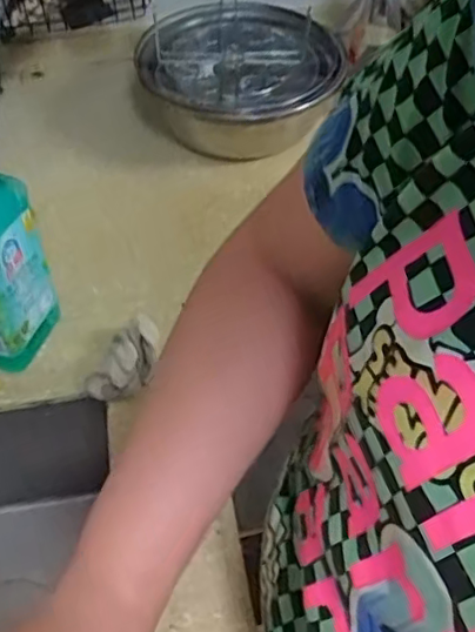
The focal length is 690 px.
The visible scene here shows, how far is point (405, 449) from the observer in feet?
0.912

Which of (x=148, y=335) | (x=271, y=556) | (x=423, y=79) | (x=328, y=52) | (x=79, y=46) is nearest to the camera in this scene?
(x=423, y=79)

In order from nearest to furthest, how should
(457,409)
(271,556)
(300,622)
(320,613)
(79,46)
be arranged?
(457,409) → (320,613) → (300,622) → (271,556) → (79,46)

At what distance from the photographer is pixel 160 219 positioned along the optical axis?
88.9cm

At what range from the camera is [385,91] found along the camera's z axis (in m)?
0.328

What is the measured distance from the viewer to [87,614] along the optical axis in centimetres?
35.6

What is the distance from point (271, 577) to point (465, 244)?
0.274 meters

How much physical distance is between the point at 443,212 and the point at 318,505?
0.186 meters

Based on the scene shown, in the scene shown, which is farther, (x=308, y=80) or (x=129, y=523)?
(x=308, y=80)

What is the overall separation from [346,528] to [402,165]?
0.585 feet

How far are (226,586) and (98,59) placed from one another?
863 mm

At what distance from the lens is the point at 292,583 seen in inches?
16.91

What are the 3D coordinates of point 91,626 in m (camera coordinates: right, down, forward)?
(-0.074, 0.156, 0.352)

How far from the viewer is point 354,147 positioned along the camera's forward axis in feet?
1.168

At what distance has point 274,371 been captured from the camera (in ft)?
1.373

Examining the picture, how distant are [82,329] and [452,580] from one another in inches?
23.08

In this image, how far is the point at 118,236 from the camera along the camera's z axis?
87.3 cm

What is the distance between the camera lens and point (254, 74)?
3.074 ft

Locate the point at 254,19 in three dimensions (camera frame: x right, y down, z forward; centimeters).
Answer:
(2.5, -43.5, 99.6)

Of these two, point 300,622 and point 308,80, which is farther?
point 308,80

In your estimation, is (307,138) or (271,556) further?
(307,138)

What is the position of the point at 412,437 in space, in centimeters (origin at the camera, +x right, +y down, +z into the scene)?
(6.8, 4.7, 27.4)

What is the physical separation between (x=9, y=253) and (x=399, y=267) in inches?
18.06
